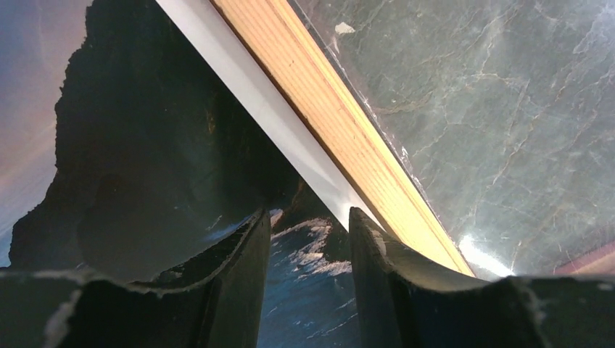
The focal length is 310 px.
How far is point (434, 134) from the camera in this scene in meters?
0.151

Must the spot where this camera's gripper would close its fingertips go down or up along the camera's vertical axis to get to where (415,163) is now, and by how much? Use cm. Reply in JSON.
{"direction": "up", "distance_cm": 2.5}

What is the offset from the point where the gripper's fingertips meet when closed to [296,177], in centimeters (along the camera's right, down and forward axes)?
(-0.6, -1.8, 0.4)

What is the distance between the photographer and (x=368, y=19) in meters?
0.127

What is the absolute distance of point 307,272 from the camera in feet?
0.590

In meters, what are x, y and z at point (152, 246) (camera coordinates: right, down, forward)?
(-0.085, 0.038, 0.167)

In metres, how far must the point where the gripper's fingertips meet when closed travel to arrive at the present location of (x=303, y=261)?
0.040

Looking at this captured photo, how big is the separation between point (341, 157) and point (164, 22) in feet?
0.300

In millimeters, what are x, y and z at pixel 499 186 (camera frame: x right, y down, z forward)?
(100, 6, 167)

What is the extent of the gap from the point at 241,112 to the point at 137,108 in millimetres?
45

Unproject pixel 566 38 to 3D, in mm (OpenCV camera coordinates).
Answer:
(111, -60, 135)

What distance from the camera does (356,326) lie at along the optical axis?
0.203 meters

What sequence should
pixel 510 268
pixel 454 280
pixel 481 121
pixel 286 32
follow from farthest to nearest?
pixel 510 268 → pixel 481 121 → pixel 286 32 → pixel 454 280

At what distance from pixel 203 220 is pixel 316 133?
0.245 feet

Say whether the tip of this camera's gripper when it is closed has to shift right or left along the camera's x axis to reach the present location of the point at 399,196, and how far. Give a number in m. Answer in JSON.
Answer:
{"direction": "right", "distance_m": 0.046}

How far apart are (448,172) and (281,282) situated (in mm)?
111

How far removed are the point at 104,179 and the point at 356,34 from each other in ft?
0.437

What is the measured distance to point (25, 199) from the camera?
151 millimetres

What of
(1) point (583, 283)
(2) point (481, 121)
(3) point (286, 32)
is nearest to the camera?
(1) point (583, 283)

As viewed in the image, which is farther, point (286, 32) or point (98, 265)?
point (98, 265)

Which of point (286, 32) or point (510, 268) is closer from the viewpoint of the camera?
point (286, 32)

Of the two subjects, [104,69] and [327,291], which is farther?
[327,291]

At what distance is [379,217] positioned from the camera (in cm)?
16.0

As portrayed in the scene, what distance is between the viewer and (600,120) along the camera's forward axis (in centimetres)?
15.3

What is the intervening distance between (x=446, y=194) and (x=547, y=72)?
72mm

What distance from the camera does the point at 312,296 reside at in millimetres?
189

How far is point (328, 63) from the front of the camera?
130 millimetres
